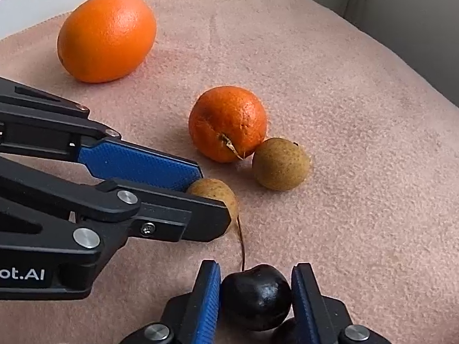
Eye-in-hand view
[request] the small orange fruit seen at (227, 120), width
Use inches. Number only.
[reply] 1.6
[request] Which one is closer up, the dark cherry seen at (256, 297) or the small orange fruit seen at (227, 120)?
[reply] dark cherry
